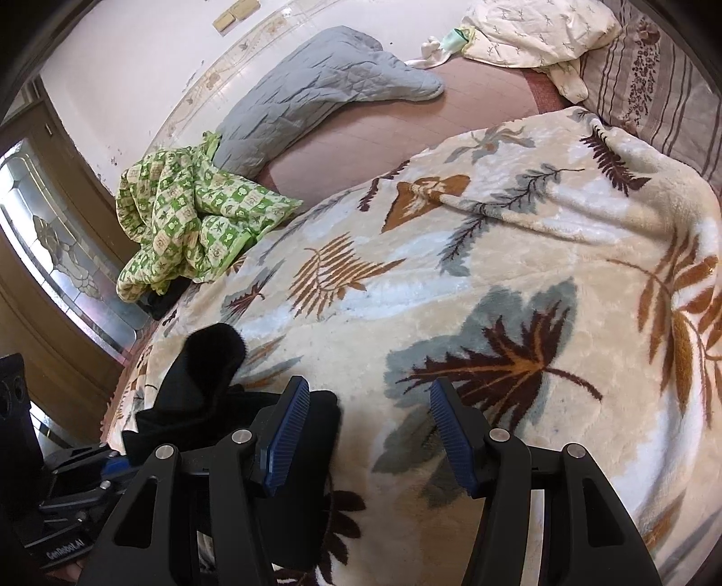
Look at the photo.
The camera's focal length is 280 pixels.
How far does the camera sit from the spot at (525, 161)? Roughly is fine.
11 inches

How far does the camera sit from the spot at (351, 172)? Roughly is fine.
22 inches

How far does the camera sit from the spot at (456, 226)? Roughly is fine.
11 inches

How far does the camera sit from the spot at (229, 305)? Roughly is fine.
18 inches

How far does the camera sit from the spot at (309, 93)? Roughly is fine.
16 inches

